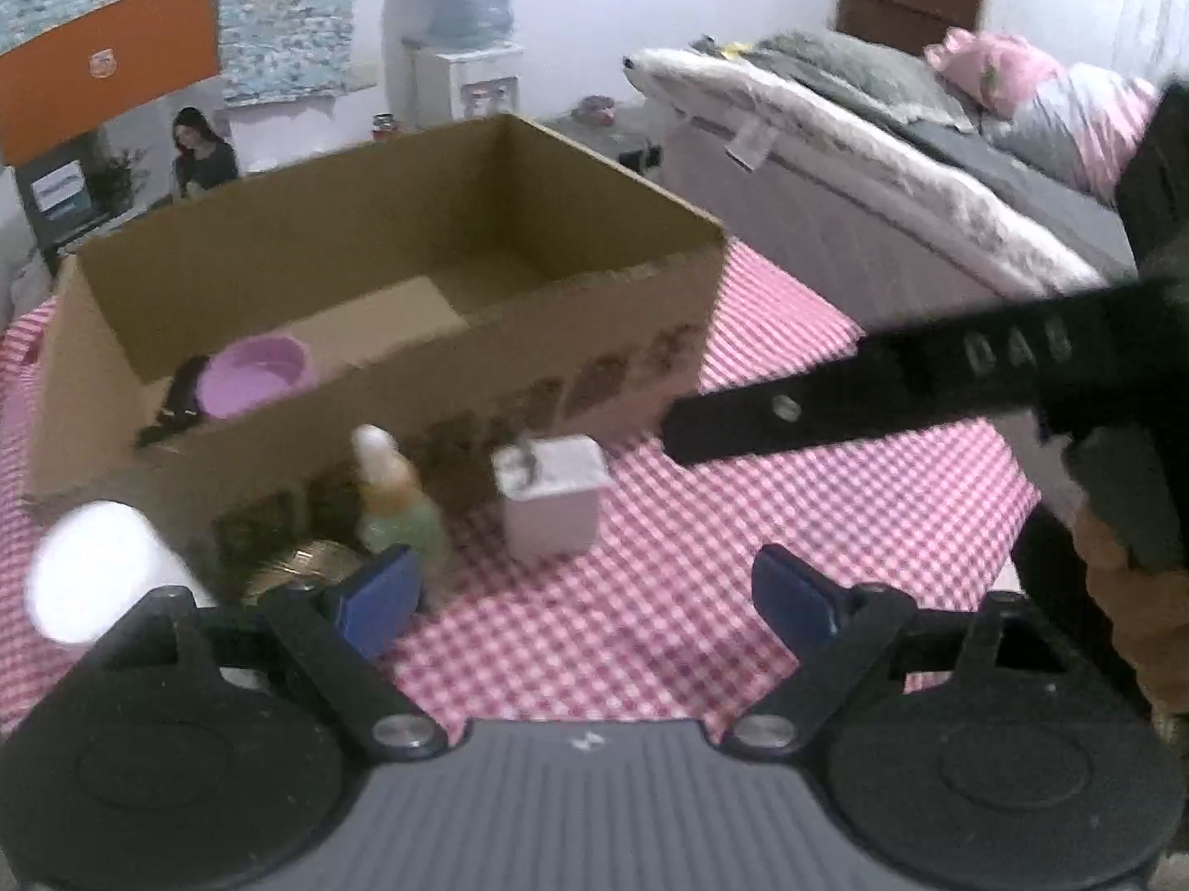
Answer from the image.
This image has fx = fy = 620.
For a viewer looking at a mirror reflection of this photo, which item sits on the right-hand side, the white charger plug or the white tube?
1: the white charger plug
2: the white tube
2
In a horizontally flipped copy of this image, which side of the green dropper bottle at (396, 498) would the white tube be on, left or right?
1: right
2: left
1
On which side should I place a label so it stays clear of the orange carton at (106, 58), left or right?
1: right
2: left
1
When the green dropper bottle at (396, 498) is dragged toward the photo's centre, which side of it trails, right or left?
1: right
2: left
2
